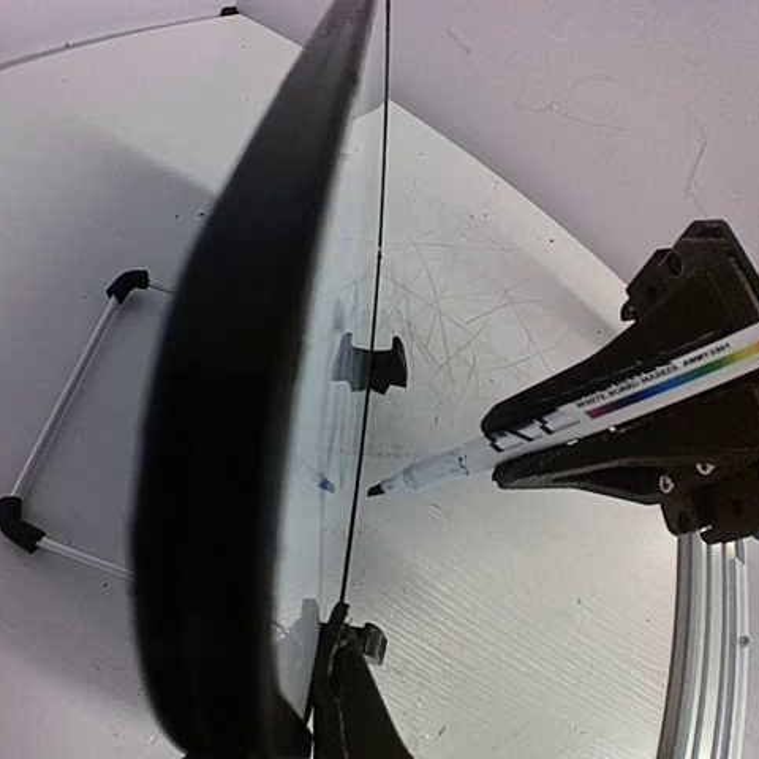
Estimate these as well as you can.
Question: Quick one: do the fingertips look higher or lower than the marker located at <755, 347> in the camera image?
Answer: The fingertips are lower in the camera image.

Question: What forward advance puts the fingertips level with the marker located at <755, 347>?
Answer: About 1.4 in, forward only.

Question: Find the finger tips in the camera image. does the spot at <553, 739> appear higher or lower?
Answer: In the camera image, the spot at <553, 739> appears lower than the finger tips.

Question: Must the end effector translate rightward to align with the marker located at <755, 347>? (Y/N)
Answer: Y.

